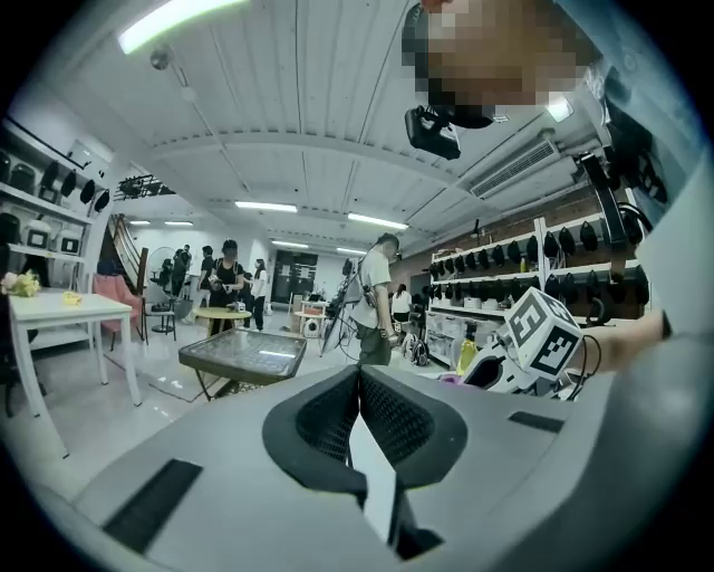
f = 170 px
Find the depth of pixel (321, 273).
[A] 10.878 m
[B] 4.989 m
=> B
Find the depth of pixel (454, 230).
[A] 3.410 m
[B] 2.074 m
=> A
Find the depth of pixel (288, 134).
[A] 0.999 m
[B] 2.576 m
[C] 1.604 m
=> C
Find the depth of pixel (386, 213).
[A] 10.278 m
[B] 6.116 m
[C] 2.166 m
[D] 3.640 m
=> D
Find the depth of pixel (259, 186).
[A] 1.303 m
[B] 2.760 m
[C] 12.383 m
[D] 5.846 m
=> B
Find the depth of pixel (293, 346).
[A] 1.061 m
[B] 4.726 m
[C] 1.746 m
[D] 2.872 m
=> A
